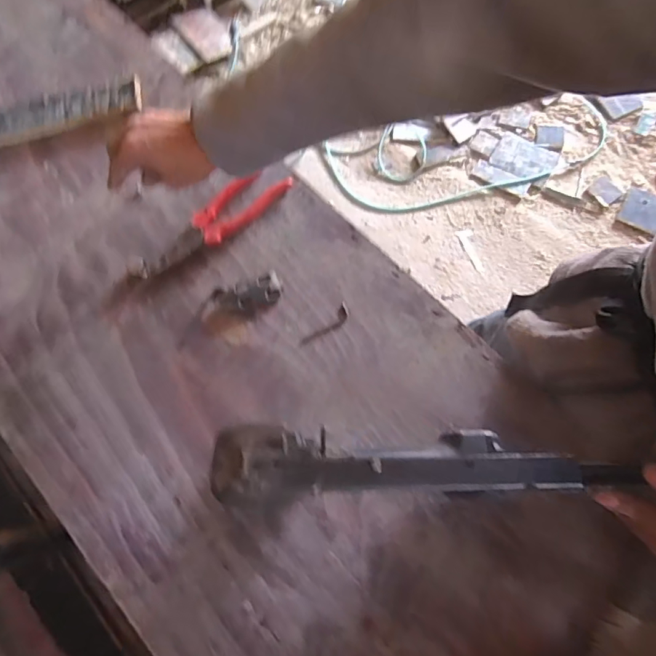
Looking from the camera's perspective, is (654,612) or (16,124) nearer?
(654,612)

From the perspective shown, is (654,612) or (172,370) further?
(172,370)

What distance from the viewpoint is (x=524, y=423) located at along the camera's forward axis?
470mm

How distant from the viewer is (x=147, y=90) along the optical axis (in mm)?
619

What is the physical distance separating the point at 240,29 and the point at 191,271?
168.3 cm

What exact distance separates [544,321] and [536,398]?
79 mm

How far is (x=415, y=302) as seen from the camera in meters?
0.519

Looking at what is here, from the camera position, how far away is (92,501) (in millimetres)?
478

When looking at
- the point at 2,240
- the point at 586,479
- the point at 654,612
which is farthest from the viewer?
the point at 2,240

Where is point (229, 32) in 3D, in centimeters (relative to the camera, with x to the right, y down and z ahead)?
(-38.1, -113.9, 179.3)

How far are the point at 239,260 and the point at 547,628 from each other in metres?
0.476

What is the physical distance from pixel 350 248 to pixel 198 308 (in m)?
0.188

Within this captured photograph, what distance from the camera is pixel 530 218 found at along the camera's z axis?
1.500 metres

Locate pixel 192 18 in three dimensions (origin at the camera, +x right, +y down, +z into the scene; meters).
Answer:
(-0.503, -1.147, 1.723)

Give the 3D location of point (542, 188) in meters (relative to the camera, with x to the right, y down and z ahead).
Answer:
(0.703, -0.457, 1.523)

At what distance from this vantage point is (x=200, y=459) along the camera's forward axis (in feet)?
1.597

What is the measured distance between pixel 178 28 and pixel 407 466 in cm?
194.0

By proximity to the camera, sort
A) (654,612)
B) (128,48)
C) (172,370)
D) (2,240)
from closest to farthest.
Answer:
(654,612) < (172,370) < (2,240) < (128,48)

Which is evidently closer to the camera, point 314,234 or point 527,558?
point 527,558

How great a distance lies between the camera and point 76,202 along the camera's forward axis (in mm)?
583

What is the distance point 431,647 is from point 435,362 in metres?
0.265

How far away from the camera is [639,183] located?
1.484 metres

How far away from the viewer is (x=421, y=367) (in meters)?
0.498
